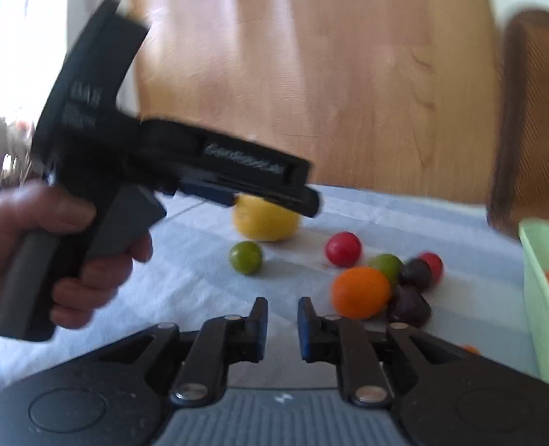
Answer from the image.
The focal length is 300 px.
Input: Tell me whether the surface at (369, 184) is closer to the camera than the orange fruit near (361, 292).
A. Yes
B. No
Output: B
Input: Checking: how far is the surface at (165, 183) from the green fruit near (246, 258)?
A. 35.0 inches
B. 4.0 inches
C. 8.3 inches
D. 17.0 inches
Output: B
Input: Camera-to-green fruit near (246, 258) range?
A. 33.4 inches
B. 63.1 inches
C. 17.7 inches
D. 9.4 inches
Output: D
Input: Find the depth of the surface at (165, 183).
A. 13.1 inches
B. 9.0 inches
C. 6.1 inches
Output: C
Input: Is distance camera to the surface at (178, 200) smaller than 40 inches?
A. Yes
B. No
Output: A
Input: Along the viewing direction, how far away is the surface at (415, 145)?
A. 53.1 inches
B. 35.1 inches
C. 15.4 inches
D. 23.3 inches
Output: C
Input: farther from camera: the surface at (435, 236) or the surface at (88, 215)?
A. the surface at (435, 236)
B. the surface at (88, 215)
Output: A
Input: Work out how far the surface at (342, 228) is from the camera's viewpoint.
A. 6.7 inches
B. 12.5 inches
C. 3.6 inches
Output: B
